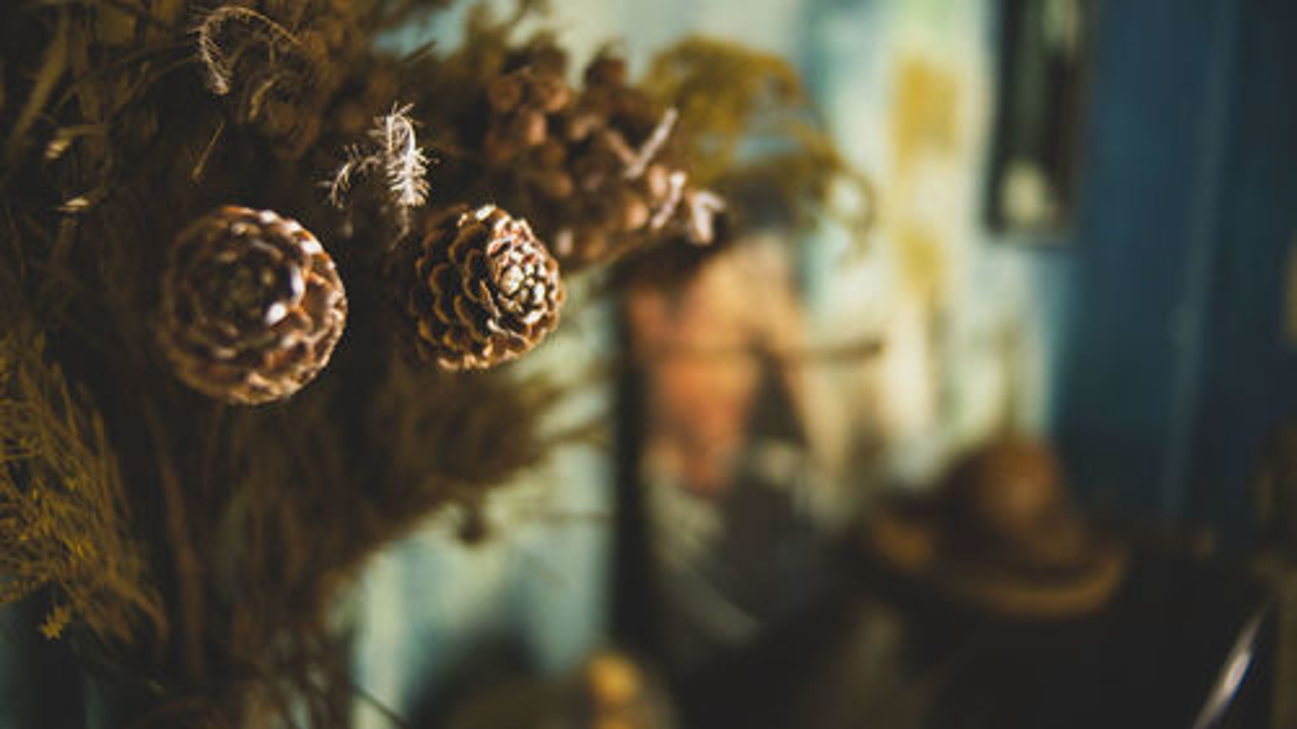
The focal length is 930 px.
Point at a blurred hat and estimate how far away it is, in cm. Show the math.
Location: (999, 538)
Edge pixels: (872, 512), (1124, 561)
Apparent span = √((1124 − 872)² + (561 − 512)²) = 257 px
True span ≈ 28.3 cm
Depth = focal length × true span ÷ apparent span = 930 × 28.3 ÷ 257 = 102.4 cm
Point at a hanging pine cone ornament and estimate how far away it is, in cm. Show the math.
Location: (250, 307)
Edge pixels: (245, 208), (255, 403)
Apparent span = √((255 − 245)² + (403 − 208)²) = 195 px
True span ≈ 6.4 cm
Depth = focal length × true span ÷ apparent span = 930 × 6.4 ÷ 195 = 30.5 cm
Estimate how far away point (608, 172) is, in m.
0.418
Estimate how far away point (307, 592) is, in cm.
46.3
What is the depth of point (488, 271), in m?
0.341
